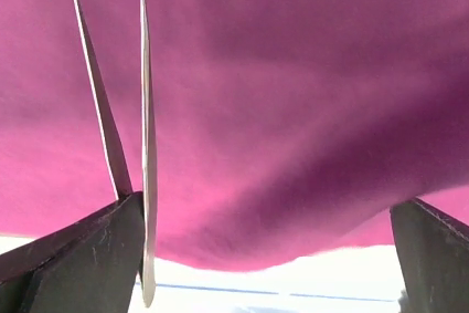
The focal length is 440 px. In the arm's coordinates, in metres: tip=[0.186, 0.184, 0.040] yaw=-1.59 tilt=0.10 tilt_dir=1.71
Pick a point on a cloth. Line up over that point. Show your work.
Cloth: at (372, 42)
Spot straight below the gripper: (277, 126)
Offset right in the image ≈ 0.029 m
Offset up in the image ≈ 0.044 m
Image right, in the arm's axes = (cos(yaw), sin(yaw)) = (cos(-1.59), sin(-1.59)) = (-0.019, -1.000)
Image up, in the arm's axes = (-sin(yaw), cos(yaw)) = (1.000, -0.019)
Move = offset right × image right + offset up × image up = 0.029 × (-0.019, -1.000) + 0.044 × (1.000, -0.019) = (0.043, -0.030) m
New position = tip + move = (0.186, 0.184) + (0.043, -0.030) = (0.229, 0.154) m
Distance to move = √(0.043² + (-0.030)²) = 0.052 m
Lined up before moving (within 0.02 m)? 0.052 ≥ 0.02, so no
